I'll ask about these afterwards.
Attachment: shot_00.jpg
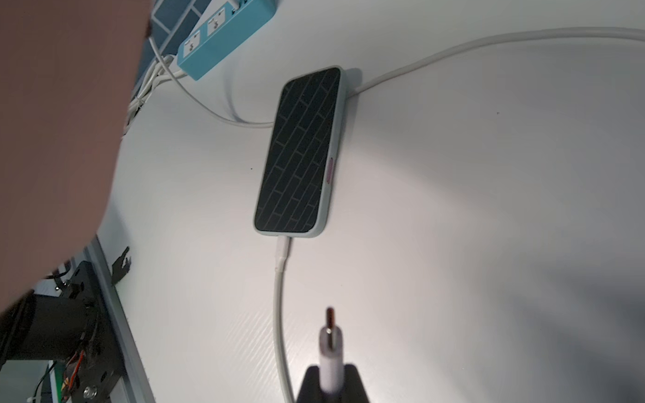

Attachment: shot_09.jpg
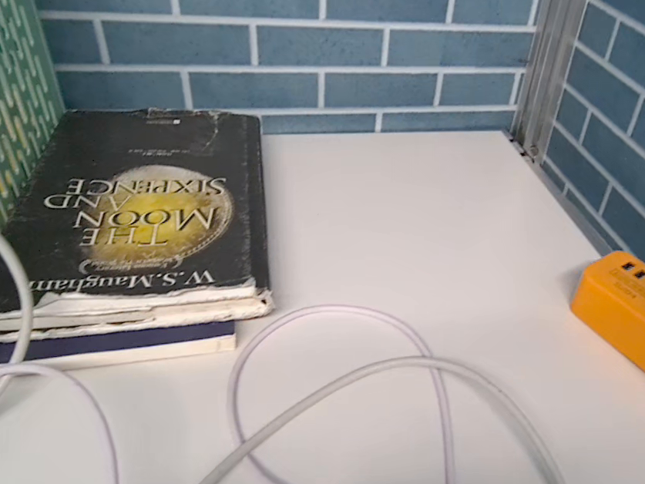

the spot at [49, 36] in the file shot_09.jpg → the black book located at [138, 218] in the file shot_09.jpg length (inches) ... 9
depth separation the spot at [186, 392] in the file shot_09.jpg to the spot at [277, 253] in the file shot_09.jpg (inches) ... 4
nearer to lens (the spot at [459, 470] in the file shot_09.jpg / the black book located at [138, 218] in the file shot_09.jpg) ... spot at [459, 470] in the file shot_09.jpg
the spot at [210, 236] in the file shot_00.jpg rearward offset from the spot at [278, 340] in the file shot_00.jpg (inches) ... 4
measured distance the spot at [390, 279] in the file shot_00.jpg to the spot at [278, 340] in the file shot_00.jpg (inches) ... 4
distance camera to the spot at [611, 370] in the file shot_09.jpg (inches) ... 12
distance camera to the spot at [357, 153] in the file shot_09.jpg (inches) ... 20
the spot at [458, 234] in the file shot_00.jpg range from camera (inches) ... 8
